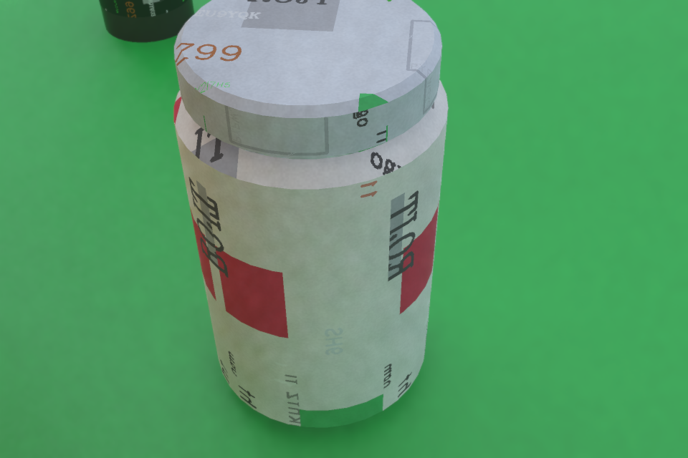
1. distance camera the point at (484, 240)
Options: 204 millimetres | 128 millimetres | 326 millimetres
326 millimetres
2. dist the jar at (314, 196) to the point at (484, 240)?
Options: 258 millimetres | 87 millimetres | 150 millimetres | 442 millimetres
150 millimetres
3. Check if the point at (446, 198) is closer to camera than the point at (372, 122).
Options: No | Yes
No
4. Figure out whether the point at (102, 76) or the jar at (314, 196) is nearer the camera.
Options: the point at (102, 76) | the jar at (314, 196)
the jar at (314, 196)
5. Report the point-to-point distance between the point at (372, 122) and the point at (409, 245).
Options: 90 millimetres | 22 millimetres | 45 millimetres
45 millimetres
6. Between the point at (102, 76) and the point at (560, 419), what's the distance?
Options: 282 millimetres | 129 millimetres
282 millimetres
